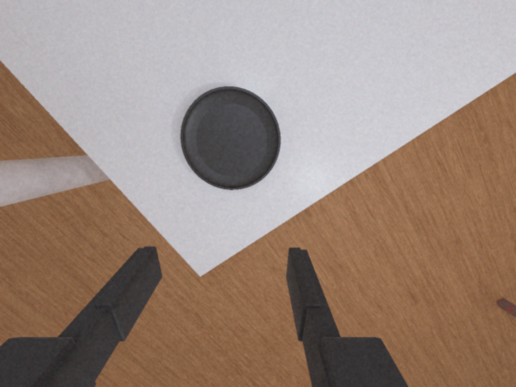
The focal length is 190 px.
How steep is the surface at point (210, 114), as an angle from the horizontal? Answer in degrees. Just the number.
1
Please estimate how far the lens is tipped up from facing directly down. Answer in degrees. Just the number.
15
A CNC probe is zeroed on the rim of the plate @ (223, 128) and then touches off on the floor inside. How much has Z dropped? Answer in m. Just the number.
0.013
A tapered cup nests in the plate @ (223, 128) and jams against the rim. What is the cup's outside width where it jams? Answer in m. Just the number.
0.166
